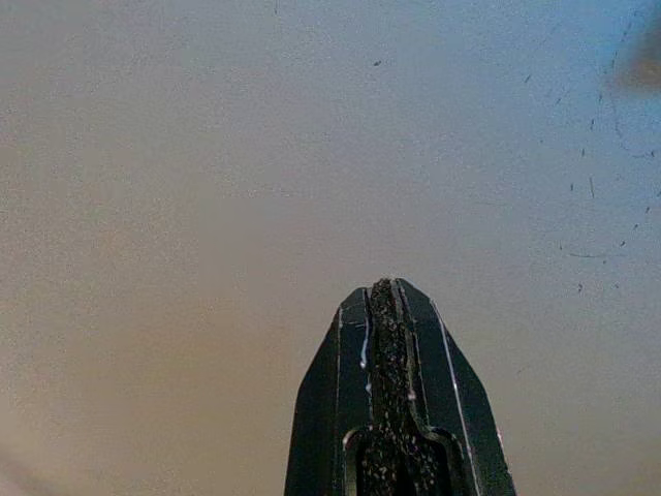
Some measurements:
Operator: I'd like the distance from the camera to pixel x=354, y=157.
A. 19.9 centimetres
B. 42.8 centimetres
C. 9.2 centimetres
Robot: A
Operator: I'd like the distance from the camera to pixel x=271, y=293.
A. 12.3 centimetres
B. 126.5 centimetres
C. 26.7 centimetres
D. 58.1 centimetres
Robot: C
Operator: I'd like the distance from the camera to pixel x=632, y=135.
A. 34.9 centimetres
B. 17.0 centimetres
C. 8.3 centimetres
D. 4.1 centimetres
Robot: B
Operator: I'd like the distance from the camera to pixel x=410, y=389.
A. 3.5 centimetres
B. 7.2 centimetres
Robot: B
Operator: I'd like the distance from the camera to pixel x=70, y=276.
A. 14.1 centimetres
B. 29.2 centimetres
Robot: B
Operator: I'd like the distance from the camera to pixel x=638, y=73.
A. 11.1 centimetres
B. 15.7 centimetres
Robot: B
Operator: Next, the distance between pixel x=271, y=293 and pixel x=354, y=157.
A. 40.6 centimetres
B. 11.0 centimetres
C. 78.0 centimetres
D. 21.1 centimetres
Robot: B
